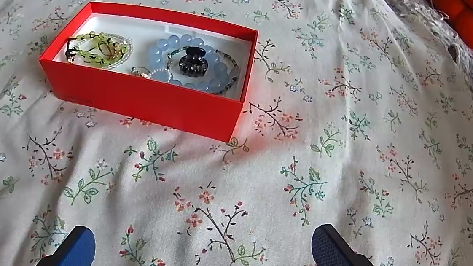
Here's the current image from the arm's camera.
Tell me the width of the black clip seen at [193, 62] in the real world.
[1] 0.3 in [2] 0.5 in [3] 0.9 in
3
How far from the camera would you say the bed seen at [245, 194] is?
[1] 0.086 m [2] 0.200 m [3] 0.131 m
2
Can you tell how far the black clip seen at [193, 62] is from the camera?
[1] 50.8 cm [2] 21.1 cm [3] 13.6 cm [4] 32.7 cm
2
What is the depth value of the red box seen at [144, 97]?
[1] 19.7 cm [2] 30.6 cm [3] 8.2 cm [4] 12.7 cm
1
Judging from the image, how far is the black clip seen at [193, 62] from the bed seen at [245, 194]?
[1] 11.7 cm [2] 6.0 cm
1
